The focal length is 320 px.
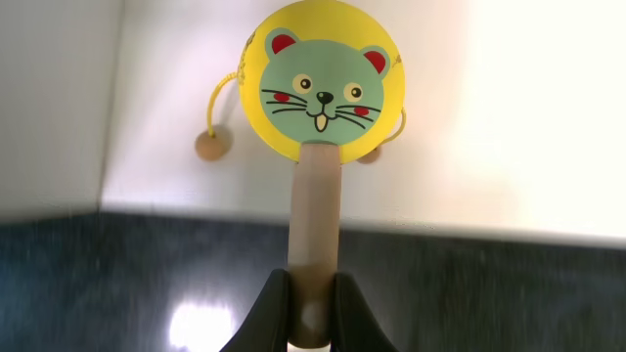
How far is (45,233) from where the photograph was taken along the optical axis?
0.672ft

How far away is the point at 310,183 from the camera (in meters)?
0.093

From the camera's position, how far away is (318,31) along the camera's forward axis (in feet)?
0.311

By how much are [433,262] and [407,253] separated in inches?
0.86

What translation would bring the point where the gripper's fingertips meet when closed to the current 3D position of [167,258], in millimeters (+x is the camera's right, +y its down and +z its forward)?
(-96, 23, 114)

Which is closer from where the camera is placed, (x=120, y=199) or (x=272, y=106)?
(x=272, y=106)

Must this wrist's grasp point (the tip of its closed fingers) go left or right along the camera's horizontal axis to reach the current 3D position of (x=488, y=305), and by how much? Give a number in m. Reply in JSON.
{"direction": "right", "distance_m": 0.134}

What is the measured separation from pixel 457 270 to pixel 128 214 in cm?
23.8

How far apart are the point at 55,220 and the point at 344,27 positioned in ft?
0.722

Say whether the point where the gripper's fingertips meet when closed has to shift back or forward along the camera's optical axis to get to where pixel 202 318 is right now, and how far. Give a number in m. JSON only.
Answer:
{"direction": "forward", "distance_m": 0.113}

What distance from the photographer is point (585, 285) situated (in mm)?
254

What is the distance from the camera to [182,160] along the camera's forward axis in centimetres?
21.3

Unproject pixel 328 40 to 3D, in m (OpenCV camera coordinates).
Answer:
(0.005, -0.041, 0.095)

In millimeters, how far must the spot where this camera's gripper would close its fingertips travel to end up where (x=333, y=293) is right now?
10

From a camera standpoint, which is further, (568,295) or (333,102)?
(568,295)

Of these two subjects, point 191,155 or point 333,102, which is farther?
point 191,155

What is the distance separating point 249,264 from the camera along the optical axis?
220mm

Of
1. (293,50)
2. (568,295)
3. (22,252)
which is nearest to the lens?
(293,50)

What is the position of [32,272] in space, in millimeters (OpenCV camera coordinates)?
(-177, 59, 202)

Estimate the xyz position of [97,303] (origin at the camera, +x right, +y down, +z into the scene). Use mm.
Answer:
(-138, 80, 205)

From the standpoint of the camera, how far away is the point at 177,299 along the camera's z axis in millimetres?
212

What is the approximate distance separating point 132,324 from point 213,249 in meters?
0.069

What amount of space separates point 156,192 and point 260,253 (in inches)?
3.20

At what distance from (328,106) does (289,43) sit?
22 millimetres

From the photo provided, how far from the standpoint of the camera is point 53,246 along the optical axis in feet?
0.672

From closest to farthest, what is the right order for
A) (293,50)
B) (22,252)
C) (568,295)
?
(293,50)
(22,252)
(568,295)

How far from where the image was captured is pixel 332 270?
9.0cm
